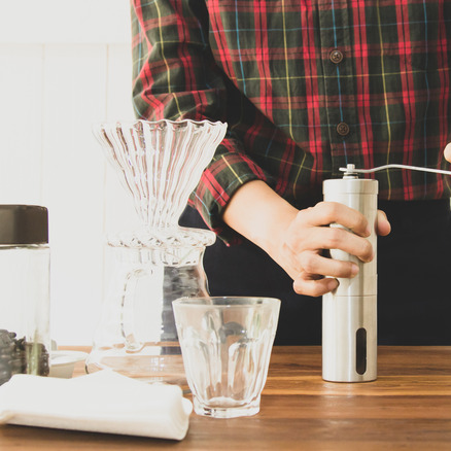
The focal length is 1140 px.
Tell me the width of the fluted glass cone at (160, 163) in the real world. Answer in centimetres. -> 9.7
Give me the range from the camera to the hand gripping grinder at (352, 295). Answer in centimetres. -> 101.4
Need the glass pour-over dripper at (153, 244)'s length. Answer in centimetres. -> 21.9
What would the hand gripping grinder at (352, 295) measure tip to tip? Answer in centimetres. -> 19.3
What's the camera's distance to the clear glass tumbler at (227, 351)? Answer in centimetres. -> 87.9
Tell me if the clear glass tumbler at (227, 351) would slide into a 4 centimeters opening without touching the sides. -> Nope.
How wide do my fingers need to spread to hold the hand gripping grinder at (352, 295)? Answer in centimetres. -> 4.6
